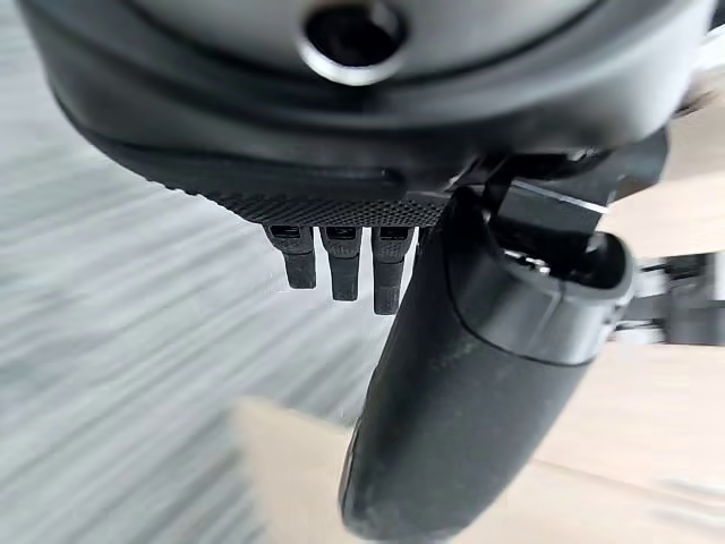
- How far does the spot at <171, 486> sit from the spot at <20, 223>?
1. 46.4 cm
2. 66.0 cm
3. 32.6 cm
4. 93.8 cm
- 1.
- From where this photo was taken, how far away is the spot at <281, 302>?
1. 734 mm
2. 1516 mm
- 1.
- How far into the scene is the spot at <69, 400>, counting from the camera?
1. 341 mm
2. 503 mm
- 2.
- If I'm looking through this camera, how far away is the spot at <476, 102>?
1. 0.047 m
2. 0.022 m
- 1.
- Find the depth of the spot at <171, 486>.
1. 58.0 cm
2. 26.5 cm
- 1.
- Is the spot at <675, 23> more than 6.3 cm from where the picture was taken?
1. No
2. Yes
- 1.
